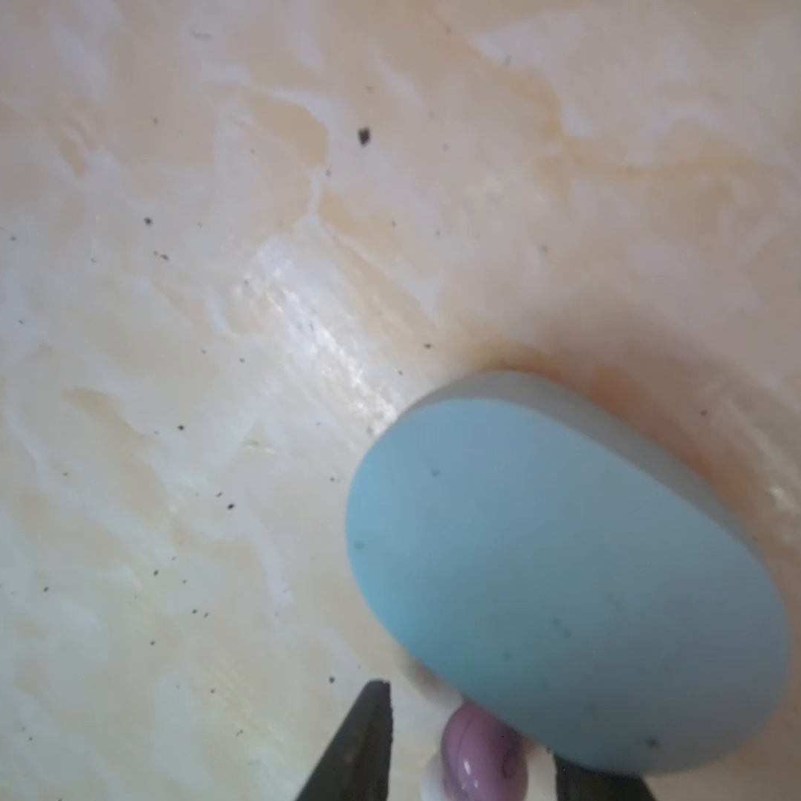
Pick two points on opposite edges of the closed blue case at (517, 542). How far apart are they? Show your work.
Actual size ≈ 5.9 cm
Edges: (372, 445), (770, 712)
Apparent size = sqrt((770 - 372)^2 + (712 - 445)^2) = 479 px
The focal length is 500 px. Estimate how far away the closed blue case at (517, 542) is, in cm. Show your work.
Distance = focal length * actual size / apparent size = 500 * 5.9 / 479 = 6.2 cm
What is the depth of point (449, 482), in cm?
6.3
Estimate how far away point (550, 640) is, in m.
0.07
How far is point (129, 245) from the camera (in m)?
0.09
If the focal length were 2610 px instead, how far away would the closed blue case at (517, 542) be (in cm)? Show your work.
Distance = focal length * actual size / apparent size = 2610 * 5.9 / 479 = 32.1 cm
